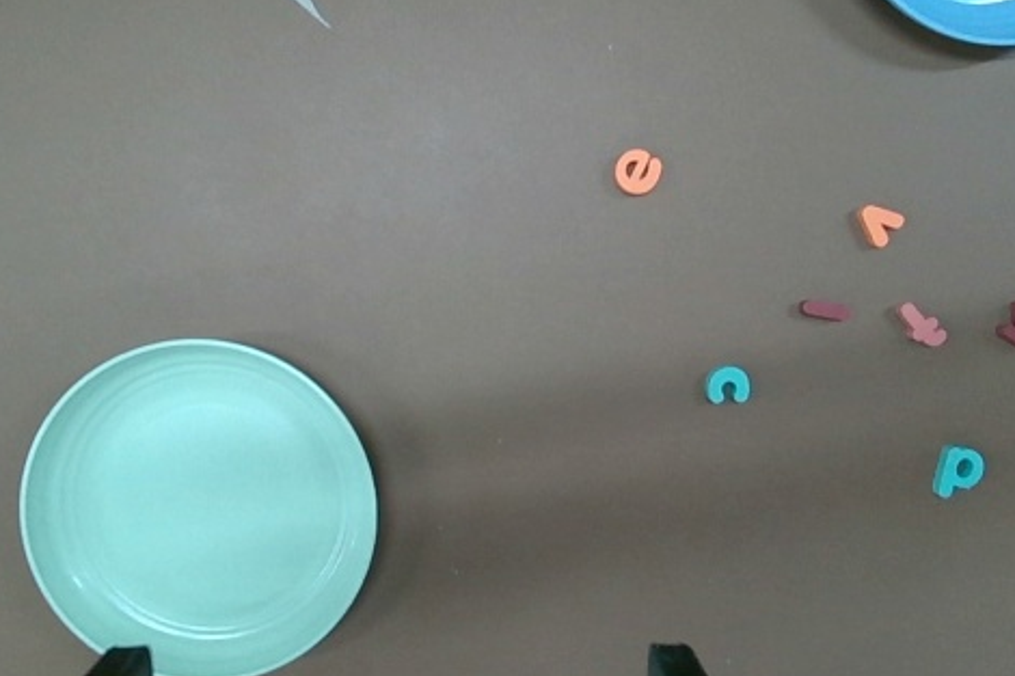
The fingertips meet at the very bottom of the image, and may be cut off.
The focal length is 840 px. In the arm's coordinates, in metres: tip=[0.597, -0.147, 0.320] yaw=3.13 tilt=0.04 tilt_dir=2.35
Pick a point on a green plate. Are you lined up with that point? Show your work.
Green plate: pixel (201, 499)
Where the gripper would land: (421, 388)
Error right in the picture ≈ -0.128 m
Error up in the picture ≈ -0.060 m
Picture right, in the arm's axes = (cos(yaw), sin(yaw)) = (cos(3.13), sin(3.13)) = (-1.000, 0.012)
Picture up, in the arm's axes = (-sin(yaw), cos(yaw)) = (-0.012, -1.000)
Move = error right × picture right + error up × picture up = -0.128 × (-1.000, 0.012) + (-0.060) × (-0.012, -1.000) = (0.129, 0.058) m
Target = tip + move = (0.597, -0.147) + (0.129, 0.058) = (0.726, -0.089) m
Distance to move = √(0.129² + 0.058²) = 0.141 m
Lined up (within 0.02 m)? 0.141 ≥ 0.02, so no
